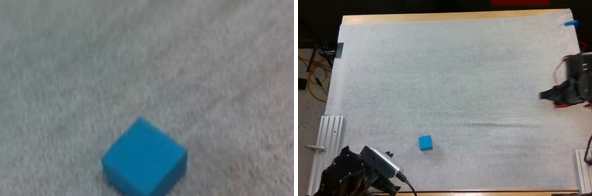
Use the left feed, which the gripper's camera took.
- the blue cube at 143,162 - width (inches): 1.7
